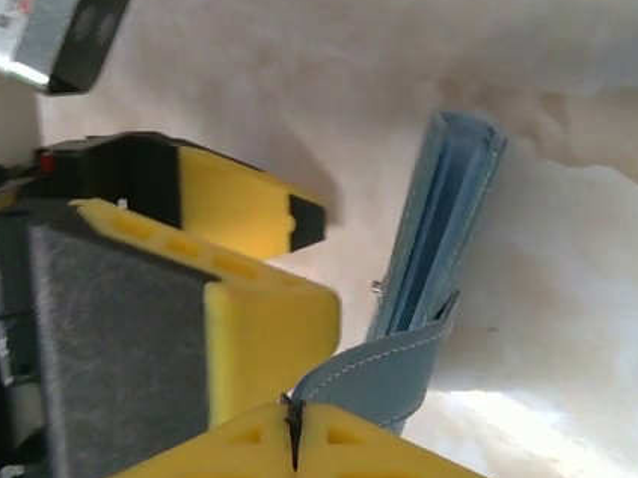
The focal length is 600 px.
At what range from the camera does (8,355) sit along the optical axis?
0.121 meters

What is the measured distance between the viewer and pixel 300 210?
231 millimetres

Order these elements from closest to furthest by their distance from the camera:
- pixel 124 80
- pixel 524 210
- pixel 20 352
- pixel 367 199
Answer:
pixel 20 352 < pixel 524 210 < pixel 367 199 < pixel 124 80

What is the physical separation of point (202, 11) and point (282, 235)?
0.434 feet

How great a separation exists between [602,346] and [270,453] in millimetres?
138

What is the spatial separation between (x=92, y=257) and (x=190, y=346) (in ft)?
0.084

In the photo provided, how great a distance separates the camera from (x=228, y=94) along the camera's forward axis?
0.918ft

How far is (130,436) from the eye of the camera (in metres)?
0.121

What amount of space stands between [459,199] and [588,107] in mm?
46

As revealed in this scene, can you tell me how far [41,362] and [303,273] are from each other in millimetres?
145

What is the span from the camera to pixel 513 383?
0.198 meters

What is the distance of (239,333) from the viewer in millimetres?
116

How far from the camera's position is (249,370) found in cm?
12.0

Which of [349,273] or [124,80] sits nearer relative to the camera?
[349,273]

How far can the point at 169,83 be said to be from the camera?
310 millimetres

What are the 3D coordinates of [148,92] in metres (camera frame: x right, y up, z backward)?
(-0.095, 0.081, -0.323)

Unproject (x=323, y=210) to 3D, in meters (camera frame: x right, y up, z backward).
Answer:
(0.002, 0.011, -0.232)

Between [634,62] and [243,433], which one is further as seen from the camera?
[634,62]

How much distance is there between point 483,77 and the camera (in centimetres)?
19.7

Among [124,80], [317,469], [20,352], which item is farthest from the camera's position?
[124,80]

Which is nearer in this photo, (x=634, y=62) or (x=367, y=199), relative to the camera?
(x=634, y=62)

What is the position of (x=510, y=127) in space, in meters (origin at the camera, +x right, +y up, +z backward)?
(0.062, 0.036, -0.192)

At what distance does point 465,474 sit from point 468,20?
16.7cm
